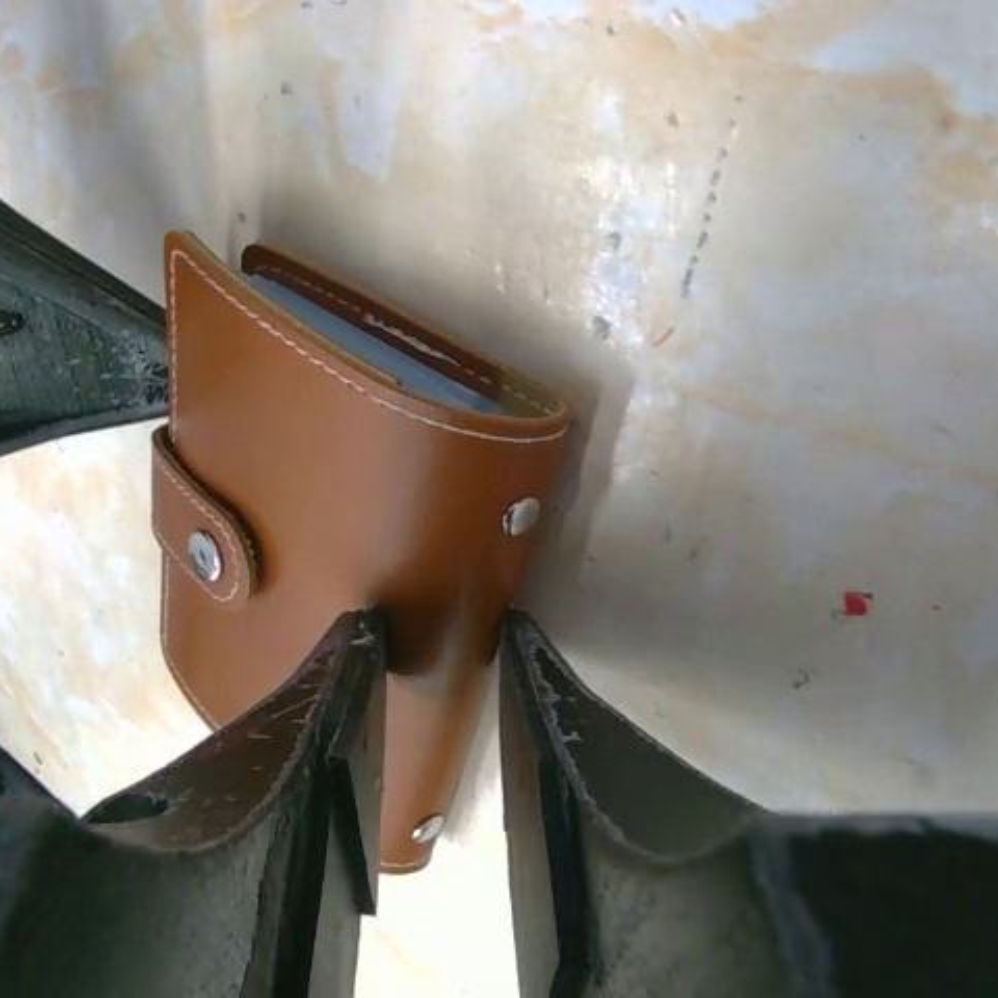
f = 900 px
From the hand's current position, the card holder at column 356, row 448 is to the left.
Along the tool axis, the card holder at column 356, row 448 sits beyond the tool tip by 1 centimetre.
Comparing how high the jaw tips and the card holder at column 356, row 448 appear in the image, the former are lower.
